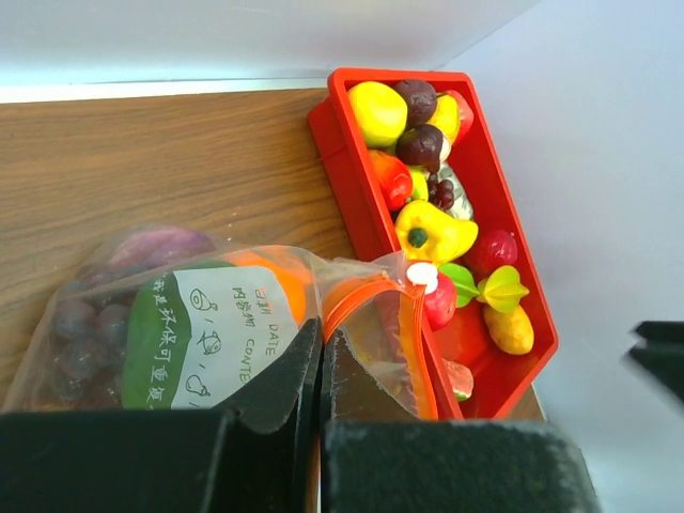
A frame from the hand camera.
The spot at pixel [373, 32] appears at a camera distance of 487mm.
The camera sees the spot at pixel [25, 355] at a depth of 277mm.
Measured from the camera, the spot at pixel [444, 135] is 496mm away.
